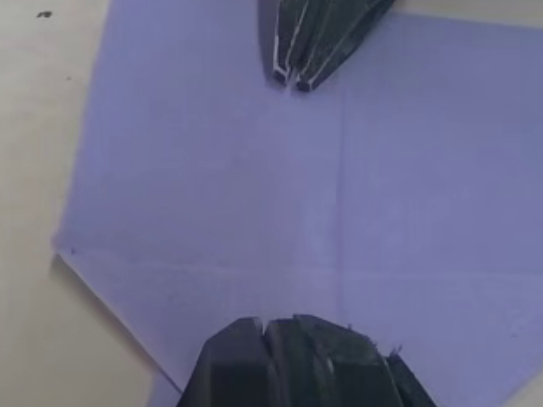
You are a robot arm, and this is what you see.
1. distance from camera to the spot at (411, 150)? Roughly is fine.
About 12 cm.
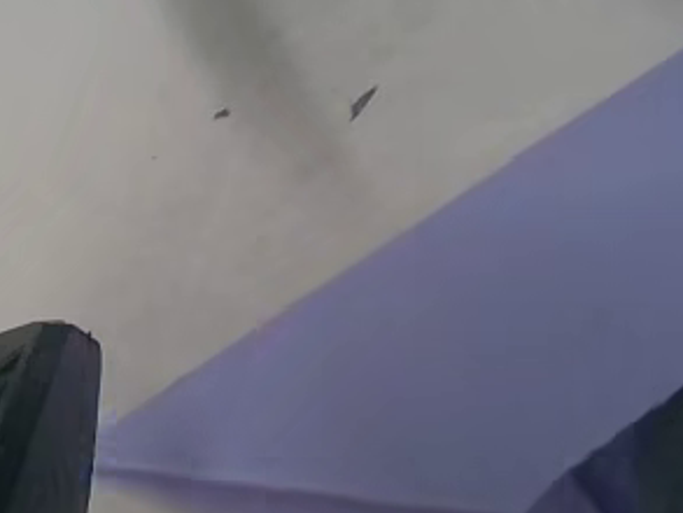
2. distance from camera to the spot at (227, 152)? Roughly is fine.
About 17 cm.
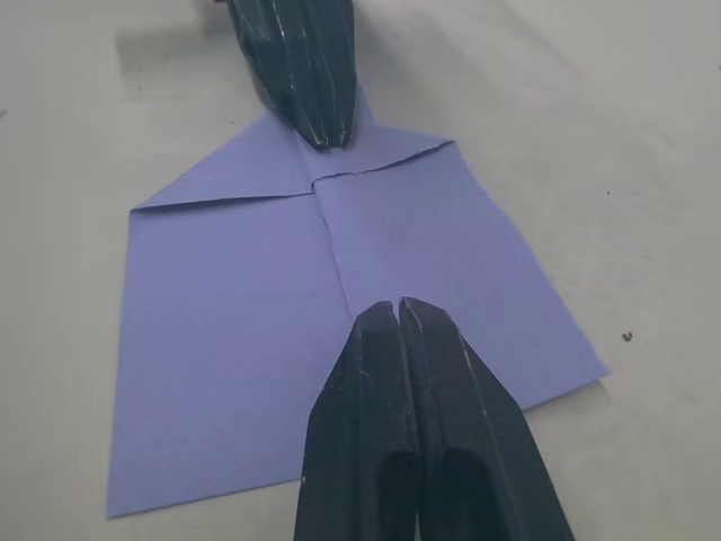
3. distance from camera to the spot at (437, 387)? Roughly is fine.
About 7 cm.
